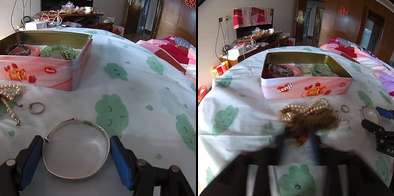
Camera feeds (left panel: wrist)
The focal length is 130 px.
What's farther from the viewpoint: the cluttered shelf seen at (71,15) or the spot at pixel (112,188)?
cluttered shelf seen at (71,15)

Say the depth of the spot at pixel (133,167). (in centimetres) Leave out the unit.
7.1

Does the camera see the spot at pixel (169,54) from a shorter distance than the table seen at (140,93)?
no

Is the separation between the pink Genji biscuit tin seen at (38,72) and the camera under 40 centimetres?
yes

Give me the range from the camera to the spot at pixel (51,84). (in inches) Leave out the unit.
6.5

